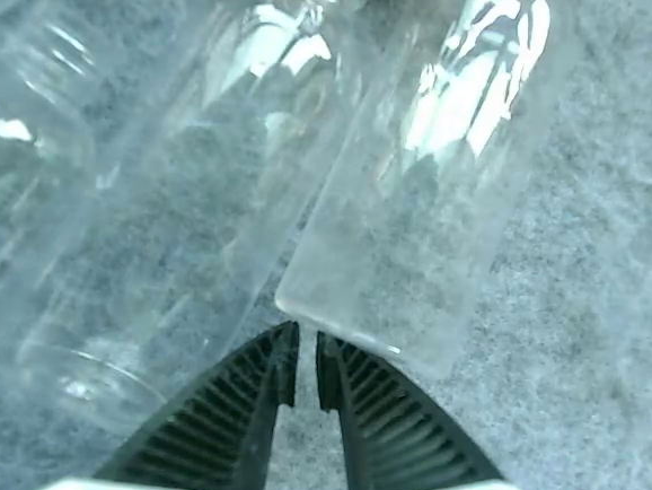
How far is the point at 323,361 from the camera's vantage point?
11.2 centimetres

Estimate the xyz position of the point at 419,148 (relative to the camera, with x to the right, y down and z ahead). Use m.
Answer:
(0.025, -0.026, 0.138)

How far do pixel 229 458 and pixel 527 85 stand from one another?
4.90 inches

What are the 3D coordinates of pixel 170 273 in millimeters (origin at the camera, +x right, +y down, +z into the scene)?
(-38, 7, 127)

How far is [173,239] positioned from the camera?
0.418 feet

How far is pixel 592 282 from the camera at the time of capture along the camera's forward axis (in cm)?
14.4

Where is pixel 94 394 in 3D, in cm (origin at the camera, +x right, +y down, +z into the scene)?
(-5.5, 3.5, 12.2)

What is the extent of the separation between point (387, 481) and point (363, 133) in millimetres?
88

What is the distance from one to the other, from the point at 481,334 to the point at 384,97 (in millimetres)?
70

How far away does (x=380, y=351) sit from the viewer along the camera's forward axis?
13.3cm

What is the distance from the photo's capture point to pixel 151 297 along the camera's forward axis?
12.6 cm

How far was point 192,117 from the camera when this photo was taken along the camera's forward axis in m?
0.130

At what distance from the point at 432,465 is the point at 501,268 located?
0.237 feet

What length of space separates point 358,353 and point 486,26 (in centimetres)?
9.9

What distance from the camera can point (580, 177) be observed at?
14.5 cm

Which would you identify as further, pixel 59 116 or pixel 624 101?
pixel 624 101

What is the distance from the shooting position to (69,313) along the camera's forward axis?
0.123 metres

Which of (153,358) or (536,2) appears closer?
(153,358)

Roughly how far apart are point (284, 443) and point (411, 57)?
4.22 inches

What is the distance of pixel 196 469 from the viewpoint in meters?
0.081

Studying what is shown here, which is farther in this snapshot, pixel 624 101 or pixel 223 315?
pixel 624 101
